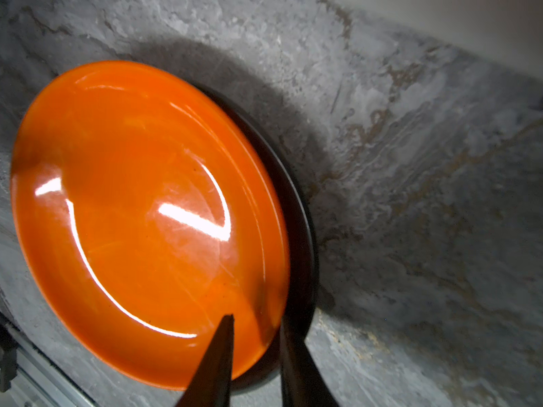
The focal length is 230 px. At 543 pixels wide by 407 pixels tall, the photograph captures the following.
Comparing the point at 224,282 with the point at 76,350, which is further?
the point at 76,350

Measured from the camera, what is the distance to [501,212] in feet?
0.272

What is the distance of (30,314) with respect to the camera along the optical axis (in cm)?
20.0

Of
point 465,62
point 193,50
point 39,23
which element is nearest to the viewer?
point 465,62

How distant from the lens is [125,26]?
0.356ft

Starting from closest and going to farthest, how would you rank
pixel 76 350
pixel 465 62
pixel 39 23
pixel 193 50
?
pixel 465 62
pixel 193 50
pixel 39 23
pixel 76 350

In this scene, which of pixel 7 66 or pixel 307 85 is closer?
pixel 307 85

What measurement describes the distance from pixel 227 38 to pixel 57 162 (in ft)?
0.372

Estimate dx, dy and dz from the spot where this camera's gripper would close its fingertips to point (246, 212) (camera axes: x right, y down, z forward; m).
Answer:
(-0.003, -0.045, 0.001)

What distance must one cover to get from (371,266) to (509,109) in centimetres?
6.6

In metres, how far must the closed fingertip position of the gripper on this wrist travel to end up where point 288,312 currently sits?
0.016

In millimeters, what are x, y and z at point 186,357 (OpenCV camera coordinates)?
(-46, 78, 122)

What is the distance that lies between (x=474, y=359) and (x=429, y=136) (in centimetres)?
8.3

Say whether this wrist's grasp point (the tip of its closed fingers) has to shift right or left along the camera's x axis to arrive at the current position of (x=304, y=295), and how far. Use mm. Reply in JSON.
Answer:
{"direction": "right", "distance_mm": 21}

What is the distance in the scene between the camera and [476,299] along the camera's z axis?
9.1 cm

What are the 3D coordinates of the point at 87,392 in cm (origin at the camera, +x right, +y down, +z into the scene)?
(-16.4, 15.8, 19.5)

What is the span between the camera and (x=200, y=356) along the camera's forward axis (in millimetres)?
120

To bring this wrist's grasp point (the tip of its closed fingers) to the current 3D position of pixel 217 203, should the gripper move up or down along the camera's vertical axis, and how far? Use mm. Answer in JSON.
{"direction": "up", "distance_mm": 48}

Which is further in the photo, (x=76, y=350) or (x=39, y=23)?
(x=76, y=350)

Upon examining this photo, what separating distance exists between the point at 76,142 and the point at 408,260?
0.546 feet

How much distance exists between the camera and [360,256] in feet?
0.327

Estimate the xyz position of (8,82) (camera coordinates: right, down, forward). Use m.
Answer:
(-0.183, -0.079, 0.143)

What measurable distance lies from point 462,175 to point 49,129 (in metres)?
0.187

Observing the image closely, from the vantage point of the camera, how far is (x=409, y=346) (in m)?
0.102

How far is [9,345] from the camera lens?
213 mm

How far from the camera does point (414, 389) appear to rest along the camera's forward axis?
0.105m

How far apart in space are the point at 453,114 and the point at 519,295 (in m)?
0.064
